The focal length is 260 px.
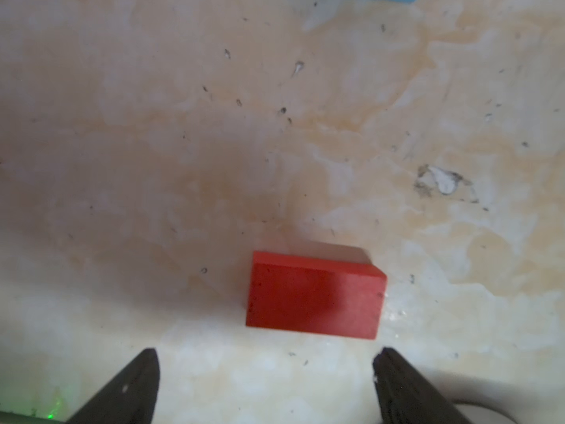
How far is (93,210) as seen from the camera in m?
0.118

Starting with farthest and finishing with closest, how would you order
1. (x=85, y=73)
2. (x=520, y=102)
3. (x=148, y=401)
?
(x=520, y=102)
(x=85, y=73)
(x=148, y=401)

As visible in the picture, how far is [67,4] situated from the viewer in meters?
0.105

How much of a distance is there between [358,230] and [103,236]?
12.2cm

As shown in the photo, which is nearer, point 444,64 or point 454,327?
point 444,64

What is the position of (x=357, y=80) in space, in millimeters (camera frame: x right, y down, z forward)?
(33, -55, 121)

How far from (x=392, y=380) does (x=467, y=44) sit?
0.134m

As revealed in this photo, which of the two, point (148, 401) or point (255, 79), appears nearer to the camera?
point (148, 401)

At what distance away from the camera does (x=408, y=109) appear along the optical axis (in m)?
0.125

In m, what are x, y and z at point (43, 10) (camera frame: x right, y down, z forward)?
(-0.099, -0.078, 0.104)

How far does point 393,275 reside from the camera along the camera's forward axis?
0.137m

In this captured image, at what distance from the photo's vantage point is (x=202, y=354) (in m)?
0.133

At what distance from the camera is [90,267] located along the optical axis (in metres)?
0.121

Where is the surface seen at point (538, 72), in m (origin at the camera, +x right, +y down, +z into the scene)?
(0.116, -0.059, 0.129)

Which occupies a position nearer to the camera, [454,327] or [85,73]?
[85,73]

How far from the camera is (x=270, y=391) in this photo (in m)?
0.140

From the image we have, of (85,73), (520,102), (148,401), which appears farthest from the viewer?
(520,102)

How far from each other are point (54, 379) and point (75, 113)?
0.407 feet

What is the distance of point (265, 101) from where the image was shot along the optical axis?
0.389 feet

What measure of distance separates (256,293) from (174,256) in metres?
0.044

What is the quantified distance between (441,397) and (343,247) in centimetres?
6.7

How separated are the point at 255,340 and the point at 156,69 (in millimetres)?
128

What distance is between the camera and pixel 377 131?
0.125 metres
